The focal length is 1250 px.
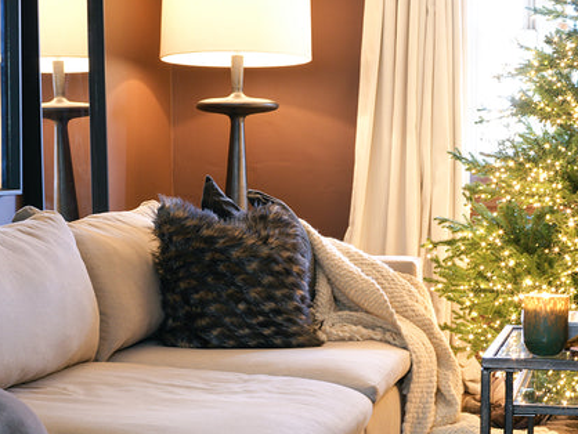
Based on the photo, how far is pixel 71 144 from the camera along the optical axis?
4.37m

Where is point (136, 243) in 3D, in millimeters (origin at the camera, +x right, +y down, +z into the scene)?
(-440, 79, 3619)

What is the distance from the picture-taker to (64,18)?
4335 millimetres

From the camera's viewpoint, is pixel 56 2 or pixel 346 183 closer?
pixel 56 2

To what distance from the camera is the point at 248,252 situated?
3.55m

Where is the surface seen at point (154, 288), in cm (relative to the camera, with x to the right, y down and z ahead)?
(-39, 21, 361)

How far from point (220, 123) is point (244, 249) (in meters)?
2.20

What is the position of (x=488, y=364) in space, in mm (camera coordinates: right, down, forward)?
(314, 231, 1953)

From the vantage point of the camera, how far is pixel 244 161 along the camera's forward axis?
4.89 meters

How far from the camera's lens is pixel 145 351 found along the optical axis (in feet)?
11.3

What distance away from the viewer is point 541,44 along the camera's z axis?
4.88m

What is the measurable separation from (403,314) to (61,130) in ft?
4.36

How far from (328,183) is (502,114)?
1.19 metres

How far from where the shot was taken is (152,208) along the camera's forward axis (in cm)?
415

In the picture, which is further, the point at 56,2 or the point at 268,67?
the point at 268,67

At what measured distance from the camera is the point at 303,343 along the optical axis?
3.55 metres

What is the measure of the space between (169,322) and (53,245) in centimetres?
57

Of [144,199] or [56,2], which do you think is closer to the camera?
[56,2]

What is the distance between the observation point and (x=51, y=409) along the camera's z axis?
2.55 meters

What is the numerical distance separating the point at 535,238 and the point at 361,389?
155 cm

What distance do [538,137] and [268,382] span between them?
6.45 feet
